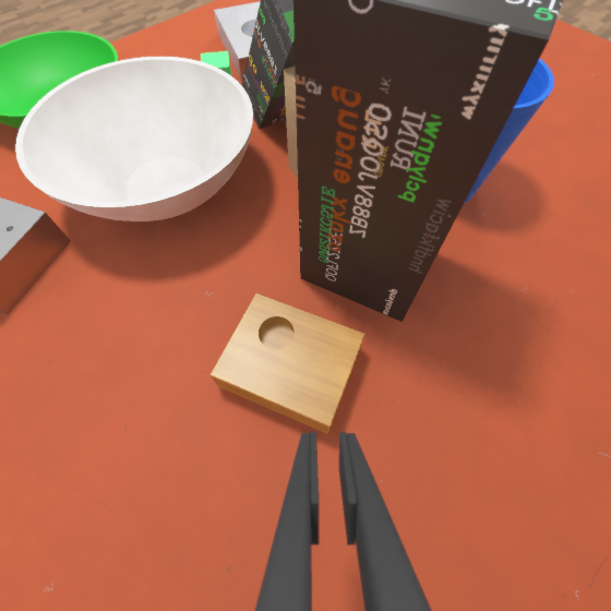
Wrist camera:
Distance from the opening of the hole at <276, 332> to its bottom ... 0.01 metres
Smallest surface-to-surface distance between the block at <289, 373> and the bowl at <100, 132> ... 0.08 metres
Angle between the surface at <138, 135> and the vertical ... 46°
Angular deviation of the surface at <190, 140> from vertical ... 47°
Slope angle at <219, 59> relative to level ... 0°
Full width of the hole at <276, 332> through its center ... 0.02 metres
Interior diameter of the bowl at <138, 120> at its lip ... 0.16 metres
